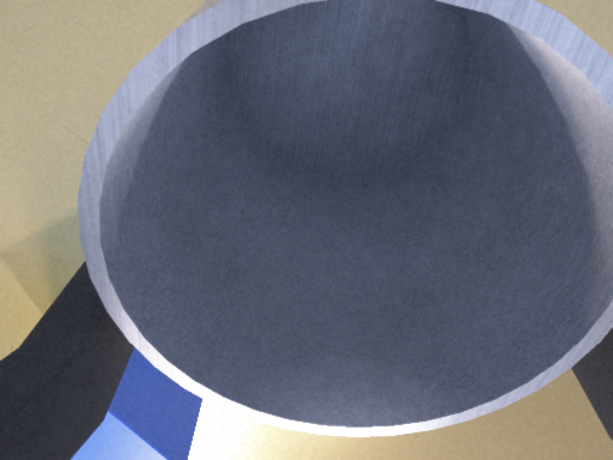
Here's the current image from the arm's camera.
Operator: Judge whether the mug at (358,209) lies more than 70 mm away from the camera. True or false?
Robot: True.
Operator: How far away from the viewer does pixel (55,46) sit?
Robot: 162 mm.
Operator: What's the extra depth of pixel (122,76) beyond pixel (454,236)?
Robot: 38 mm.
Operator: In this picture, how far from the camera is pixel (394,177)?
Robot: 171 mm.
